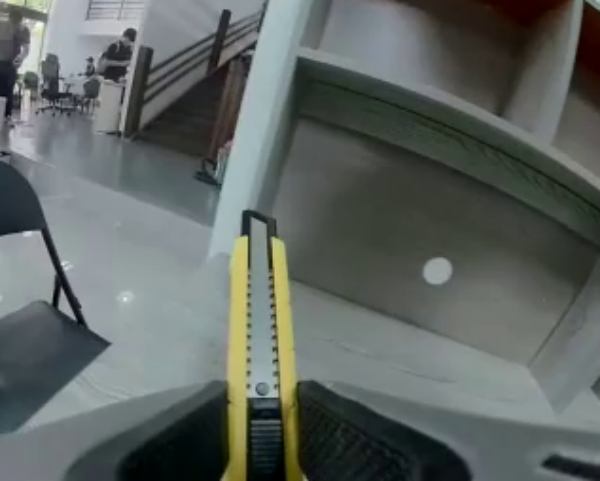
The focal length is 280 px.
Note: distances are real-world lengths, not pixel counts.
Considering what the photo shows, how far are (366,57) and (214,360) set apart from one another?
470 mm

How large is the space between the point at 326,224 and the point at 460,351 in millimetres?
349

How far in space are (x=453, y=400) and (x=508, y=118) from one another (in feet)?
1.359

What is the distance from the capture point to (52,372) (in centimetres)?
43.9

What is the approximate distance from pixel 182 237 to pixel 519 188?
69.73 inches

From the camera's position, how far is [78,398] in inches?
7.19

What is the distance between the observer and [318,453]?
0.272ft

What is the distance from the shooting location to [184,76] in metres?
4.076

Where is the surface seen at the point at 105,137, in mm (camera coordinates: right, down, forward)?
(-2497, -1377, 3084)

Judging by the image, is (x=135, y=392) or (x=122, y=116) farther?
(x=122, y=116)

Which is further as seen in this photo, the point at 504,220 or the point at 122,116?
the point at 122,116

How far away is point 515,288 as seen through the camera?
471 millimetres

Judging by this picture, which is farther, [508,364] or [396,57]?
[508,364]

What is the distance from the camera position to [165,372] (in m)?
0.254

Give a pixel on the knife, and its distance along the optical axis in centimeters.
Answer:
[260, 370], 10.2 centimeters

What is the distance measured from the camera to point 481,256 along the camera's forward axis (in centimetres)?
46.6

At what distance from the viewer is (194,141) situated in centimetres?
368.0

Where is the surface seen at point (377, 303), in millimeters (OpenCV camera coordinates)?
(146, 117, 523)
